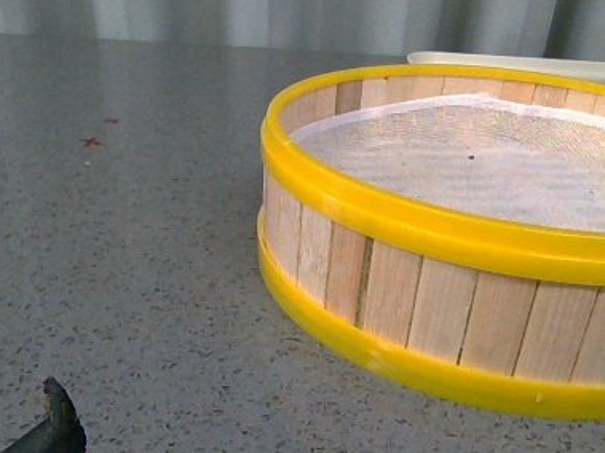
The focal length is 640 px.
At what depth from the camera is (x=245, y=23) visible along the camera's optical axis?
2.433ft

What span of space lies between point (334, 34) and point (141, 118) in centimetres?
35.0

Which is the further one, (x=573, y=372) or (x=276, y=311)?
(x=276, y=311)

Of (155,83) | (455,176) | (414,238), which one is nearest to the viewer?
(414,238)

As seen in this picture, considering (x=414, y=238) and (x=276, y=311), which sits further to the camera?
(x=276, y=311)

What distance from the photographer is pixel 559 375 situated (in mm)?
203

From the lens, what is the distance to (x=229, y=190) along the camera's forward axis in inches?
14.53

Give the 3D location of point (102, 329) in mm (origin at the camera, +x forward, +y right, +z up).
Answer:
(240, -77, -40)

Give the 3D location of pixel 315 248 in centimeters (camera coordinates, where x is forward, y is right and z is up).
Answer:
(22.8, 0.4, -0.8)

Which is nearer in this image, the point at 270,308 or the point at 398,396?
the point at 398,396

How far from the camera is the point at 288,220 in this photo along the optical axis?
0.791 ft

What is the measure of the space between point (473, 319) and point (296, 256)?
7.1cm

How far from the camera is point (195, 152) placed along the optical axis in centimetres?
42.3

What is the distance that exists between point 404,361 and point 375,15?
0.599 m

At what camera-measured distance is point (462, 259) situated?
0.192 metres

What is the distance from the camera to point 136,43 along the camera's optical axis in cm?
74.5

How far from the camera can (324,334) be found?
23.5 cm

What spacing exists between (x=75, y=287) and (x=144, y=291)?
29 millimetres

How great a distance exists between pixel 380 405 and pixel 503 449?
4.1 centimetres

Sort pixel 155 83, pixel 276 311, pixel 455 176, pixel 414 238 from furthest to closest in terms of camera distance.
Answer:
pixel 155 83
pixel 455 176
pixel 276 311
pixel 414 238

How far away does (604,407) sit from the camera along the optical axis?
0.206 metres

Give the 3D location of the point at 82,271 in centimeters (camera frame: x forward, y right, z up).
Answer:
(27.8, -9.7, -2.0)

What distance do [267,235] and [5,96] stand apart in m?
0.360
